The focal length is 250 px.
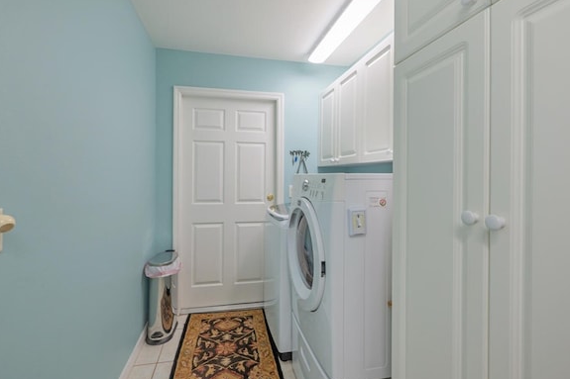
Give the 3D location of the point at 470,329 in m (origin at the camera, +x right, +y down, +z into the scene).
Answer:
(0.48, 0.36, 0.66)

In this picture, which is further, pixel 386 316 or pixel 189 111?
pixel 189 111

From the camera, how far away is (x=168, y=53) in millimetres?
2361

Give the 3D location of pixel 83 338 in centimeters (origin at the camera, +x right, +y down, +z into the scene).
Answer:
(-90, 67, 110)

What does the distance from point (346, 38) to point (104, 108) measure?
189 centimetres

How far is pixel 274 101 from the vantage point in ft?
8.65

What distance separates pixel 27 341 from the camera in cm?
80

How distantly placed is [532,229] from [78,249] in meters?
1.52

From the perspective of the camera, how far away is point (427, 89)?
787 mm

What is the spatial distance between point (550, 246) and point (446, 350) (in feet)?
1.35

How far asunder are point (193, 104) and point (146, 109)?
1.73 ft

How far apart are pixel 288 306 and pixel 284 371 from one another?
42 centimetres

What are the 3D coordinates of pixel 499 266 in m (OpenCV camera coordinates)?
(0.49, 0.18, 0.60)

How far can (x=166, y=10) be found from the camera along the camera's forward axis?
6.02ft

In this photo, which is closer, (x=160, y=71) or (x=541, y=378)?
(x=541, y=378)

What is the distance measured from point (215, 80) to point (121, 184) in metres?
1.42

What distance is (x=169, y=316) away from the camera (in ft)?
6.69

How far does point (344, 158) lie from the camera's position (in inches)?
83.2

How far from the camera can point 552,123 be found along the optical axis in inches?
20.0

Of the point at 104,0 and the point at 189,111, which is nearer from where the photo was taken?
the point at 104,0

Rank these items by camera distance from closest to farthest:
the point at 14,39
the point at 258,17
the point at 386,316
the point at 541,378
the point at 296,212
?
the point at 541,378 < the point at 14,39 < the point at 386,316 < the point at 296,212 < the point at 258,17

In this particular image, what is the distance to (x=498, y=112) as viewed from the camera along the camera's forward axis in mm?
593

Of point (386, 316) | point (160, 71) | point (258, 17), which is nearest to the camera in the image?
point (386, 316)
